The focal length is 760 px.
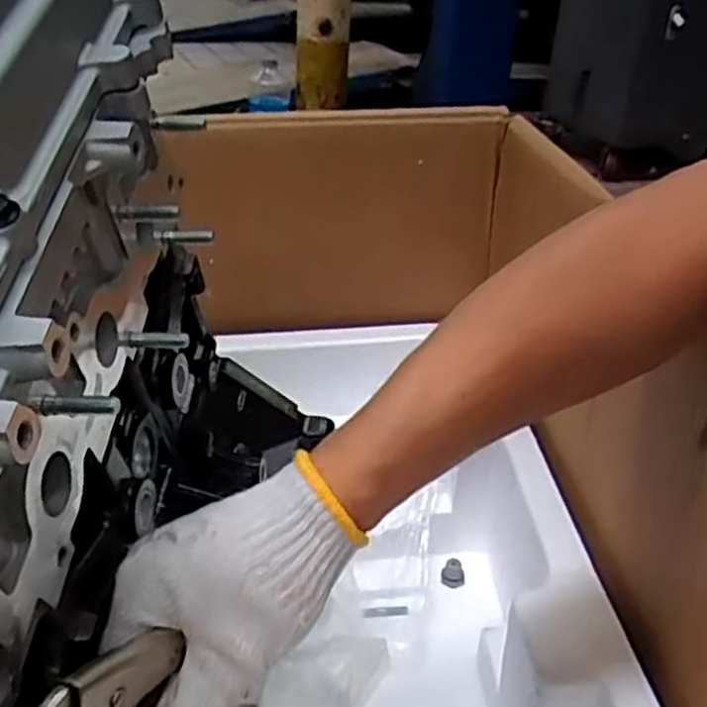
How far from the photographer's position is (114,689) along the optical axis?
0.285 metres

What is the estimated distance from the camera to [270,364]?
85.8 centimetres

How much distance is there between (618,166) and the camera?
82.87 inches

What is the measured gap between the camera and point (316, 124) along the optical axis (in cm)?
77.6

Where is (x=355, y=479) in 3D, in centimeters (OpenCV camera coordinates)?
(0.1, 5.7, 33.9)

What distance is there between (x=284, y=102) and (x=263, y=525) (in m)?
1.984

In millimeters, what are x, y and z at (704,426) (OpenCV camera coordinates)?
(192, 40, 414)

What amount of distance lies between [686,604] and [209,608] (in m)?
0.280

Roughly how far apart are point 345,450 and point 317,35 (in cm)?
187.6

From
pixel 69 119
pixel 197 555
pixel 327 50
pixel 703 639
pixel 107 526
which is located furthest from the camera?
pixel 327 50

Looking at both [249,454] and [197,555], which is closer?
[197,555]

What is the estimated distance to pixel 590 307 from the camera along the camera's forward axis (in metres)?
0.339

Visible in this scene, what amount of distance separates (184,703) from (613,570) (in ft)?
1.117

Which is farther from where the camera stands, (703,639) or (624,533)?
(624,533)

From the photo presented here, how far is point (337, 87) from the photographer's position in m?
2.072

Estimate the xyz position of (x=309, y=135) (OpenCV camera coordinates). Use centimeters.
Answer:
(-4.5, -22.5, 78.0)

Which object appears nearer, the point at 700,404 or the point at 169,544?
the point at 169,544

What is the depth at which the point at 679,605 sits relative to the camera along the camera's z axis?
0.444m

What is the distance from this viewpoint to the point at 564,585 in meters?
0.537

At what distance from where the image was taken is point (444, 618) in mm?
742

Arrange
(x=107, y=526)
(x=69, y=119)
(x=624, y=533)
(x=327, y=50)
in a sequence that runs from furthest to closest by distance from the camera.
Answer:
(x=327, y=50)
(x=624, y=533)
(x=107, y=526)
(x=69, y=119)

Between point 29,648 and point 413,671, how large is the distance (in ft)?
1.459

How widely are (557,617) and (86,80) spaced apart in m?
0.434
